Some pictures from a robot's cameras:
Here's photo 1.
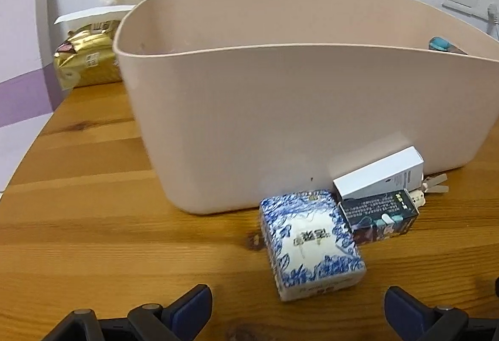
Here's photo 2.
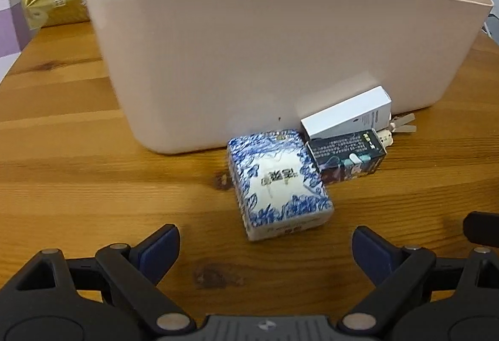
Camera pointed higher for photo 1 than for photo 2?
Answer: Yes.
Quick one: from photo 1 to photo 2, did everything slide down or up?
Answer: Up.
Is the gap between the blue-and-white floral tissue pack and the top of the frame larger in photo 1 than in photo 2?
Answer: Yes.
